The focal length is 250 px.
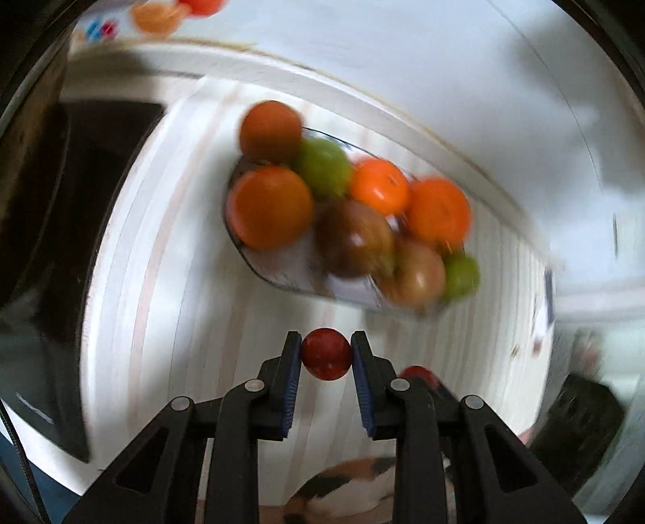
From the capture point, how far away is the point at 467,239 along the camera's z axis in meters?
0.341

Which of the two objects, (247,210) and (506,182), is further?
(506,182)

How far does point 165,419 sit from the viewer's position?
51 millimetres

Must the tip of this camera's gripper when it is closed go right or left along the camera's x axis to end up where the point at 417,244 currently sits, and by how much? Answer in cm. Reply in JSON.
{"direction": "right", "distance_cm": 8.5}

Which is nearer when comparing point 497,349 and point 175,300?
point 175,300

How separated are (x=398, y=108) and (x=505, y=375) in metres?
0.526

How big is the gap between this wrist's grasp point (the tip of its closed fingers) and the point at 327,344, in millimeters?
24

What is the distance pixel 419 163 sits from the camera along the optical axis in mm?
312

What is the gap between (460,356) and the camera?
31.4 cm

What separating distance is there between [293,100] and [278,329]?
25.9 cm

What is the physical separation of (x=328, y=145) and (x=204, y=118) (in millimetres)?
140

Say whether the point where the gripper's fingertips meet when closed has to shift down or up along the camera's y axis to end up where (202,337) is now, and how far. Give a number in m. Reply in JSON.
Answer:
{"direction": "down", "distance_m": 0.022}

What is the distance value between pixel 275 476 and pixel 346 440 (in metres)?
0.092

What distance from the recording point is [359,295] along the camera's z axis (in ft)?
0.824

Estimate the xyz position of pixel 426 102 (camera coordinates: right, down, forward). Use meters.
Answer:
(0.126, -0.211, 0.234)

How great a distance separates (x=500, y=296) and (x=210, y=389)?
1.546 feet

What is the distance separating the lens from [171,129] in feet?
0.612

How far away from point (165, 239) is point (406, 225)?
0.239 metres

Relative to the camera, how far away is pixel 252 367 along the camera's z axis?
20.4 centimetres

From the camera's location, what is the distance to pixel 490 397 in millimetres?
354

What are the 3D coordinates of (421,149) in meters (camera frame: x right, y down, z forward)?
(0.142, -0.179, 0.309)

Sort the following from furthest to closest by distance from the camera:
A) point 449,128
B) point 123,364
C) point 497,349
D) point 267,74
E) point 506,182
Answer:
point 497,349 > point 506,182 > point 449,128 > point 267,74 > point 123,364

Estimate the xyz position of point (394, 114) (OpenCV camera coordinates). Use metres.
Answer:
(0.088, -0.199, 0.257)

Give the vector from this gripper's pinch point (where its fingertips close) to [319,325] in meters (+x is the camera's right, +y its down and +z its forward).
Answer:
(-0.004, 0.016, 0.102)

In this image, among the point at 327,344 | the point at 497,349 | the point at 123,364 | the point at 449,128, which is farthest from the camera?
the point at 497,349

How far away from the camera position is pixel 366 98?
0.242 m

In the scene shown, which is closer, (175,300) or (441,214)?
(175,300)
